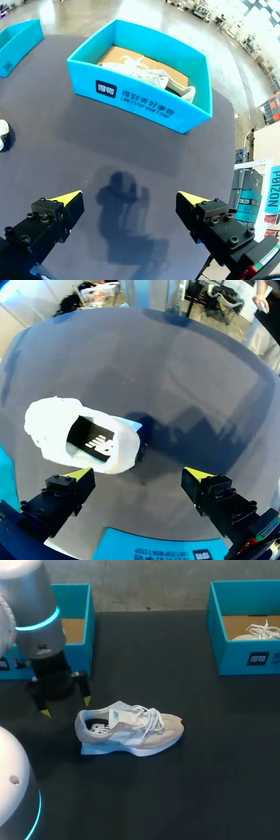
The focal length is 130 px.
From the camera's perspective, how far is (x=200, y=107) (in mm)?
341

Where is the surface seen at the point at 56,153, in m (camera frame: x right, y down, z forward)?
(-0.221, 0.035, 0.296)

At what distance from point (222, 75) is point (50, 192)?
310.4cm

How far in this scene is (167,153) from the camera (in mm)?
381

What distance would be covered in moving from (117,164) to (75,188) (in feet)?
0.42

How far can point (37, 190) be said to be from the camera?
252 millimetres

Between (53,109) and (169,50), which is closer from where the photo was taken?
(53,109)

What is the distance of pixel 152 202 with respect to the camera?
0.33 m

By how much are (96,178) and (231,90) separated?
2846 millimetres

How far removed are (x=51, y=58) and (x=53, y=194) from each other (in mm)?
514

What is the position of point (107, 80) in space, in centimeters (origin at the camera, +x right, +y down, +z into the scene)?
(-7.4, -13.7, 27.2)

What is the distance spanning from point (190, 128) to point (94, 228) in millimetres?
390

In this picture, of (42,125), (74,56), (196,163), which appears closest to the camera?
(74,56)

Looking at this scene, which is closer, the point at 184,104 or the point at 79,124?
the point at 184,104

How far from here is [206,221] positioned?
2.46 inches

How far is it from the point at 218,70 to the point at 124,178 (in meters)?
2.92

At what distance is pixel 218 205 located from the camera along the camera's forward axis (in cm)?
7.1

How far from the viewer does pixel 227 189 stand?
419mm

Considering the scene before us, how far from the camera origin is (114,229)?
0.28m

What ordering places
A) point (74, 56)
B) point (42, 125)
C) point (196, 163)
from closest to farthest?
point (74, 56), point (42, 125), point (196, 163)

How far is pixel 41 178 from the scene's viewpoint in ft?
0.87

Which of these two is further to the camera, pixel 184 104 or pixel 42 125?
pixel 42 125

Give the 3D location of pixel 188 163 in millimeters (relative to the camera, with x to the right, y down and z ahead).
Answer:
(154, 72, 392)
